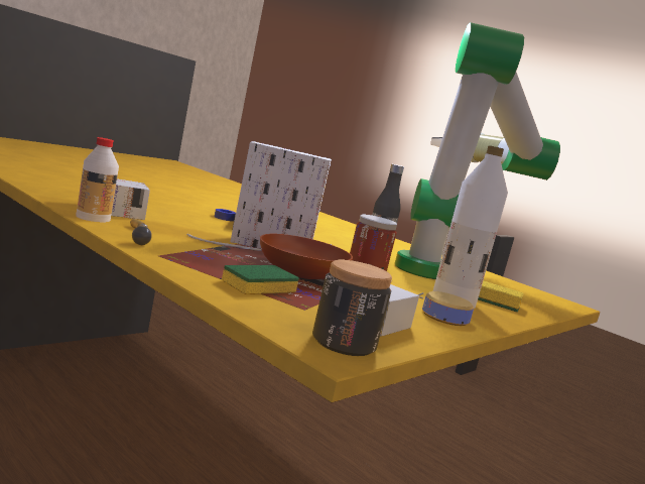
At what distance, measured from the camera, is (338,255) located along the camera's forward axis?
3.772ft

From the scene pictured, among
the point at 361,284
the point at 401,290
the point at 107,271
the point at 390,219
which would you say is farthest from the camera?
the point at 107,271

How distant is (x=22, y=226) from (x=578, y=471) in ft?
7.77

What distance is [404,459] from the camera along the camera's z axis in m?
2.12

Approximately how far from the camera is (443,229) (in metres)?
1.33

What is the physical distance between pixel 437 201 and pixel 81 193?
0.75 meters

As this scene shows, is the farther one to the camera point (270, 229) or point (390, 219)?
point (390, 219)

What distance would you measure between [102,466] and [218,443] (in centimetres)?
38.8

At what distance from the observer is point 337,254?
1.15 metres

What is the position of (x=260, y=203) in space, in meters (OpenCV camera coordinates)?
(-0.129, -0.081, 1.209)

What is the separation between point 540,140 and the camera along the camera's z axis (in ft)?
4.47

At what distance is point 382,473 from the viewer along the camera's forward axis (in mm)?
1996

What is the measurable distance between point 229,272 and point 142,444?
1182 millimetres

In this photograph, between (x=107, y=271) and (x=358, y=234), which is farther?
(x=107, y=271)

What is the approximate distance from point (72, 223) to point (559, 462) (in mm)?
2139

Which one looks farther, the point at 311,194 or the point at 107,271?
the point at 107,271

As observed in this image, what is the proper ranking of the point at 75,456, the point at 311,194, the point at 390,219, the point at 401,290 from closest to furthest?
the point at 401,290 → the point at 311,194 → the point at 390,219 → the point at 75,456

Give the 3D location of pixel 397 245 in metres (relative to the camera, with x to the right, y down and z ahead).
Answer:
(0.216, 0.010, 1.668)

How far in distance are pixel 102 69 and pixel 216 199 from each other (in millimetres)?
872

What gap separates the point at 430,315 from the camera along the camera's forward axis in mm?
997

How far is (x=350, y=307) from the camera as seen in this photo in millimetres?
726

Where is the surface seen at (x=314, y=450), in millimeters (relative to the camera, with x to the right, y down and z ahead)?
(-27, 733, 2044)

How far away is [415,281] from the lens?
49.38 inches
